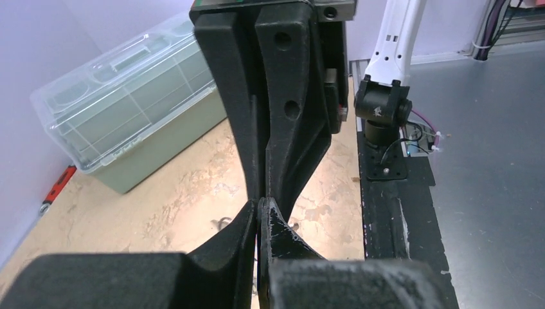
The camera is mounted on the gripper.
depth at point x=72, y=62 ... 75 centimeters.
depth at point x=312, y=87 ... 15 centimeters.
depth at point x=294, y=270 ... 3 centimeters.
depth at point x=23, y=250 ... 57 centimeters.
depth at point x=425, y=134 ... 54 centimeters.
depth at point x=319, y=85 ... 14 centimeters.
